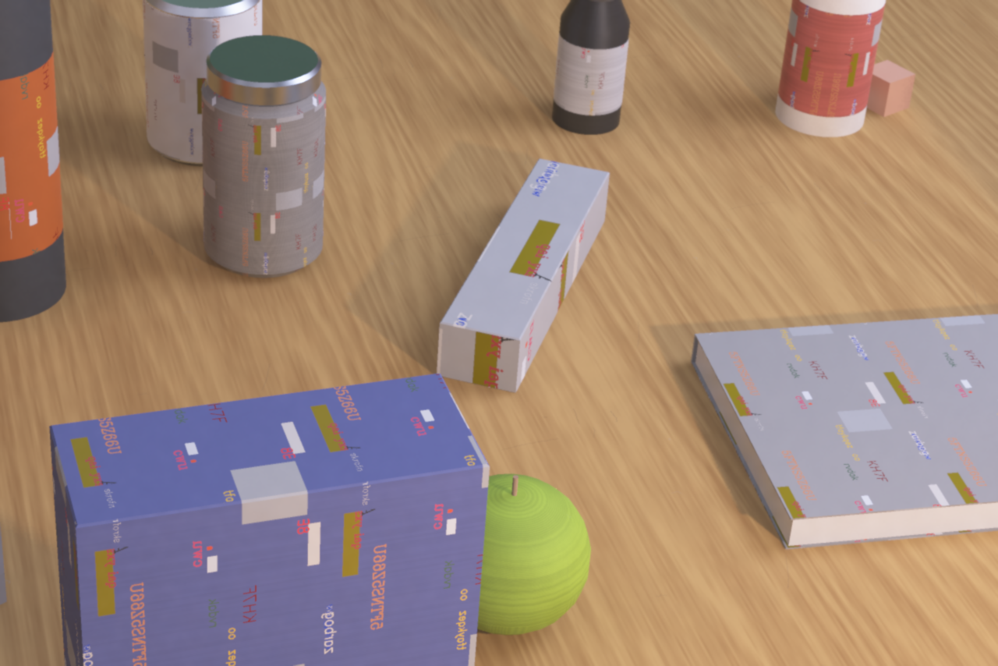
Query: Which is further into the scene, the jar located at (263, 155) or the cube located at (890, 89)?
Result: the cube
Query: Which is further into the scene, pixel (490, 181) or pixel (221, 70)?
Result: pixel (490, 181)
Query: Which is further into the scene, pixel (52, 567) or the box located at (522, 276)?
Result: the box located at (522, 276)
Query: Which is further into the scene, pixel (216, 16) or pixel (890, 8)?
Result: pixel (890, 8)
